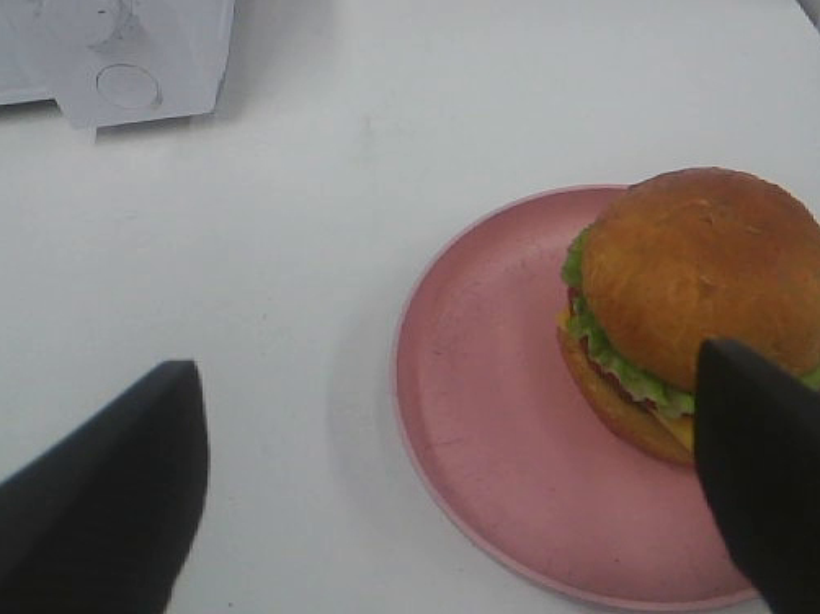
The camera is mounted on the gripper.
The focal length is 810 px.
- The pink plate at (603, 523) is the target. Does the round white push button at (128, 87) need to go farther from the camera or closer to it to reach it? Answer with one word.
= closer
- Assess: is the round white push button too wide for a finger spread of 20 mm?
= Yes
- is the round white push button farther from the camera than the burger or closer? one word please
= farther
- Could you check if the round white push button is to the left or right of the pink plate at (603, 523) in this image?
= left
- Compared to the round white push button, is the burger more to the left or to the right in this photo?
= right
